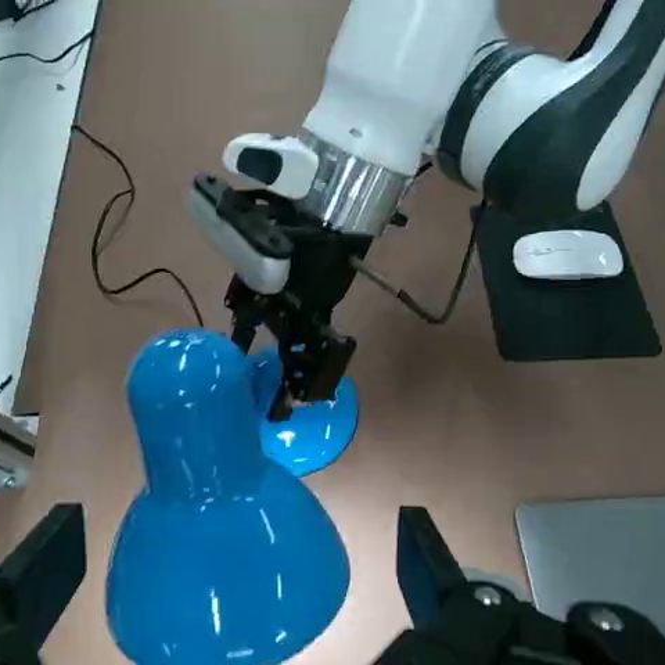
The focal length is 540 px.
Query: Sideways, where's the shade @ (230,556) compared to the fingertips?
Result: 0.9 centimetres to the left
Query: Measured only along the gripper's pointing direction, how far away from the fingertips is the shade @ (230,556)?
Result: Approx. 5.2 centimetres
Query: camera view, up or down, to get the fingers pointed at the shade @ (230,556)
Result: Down
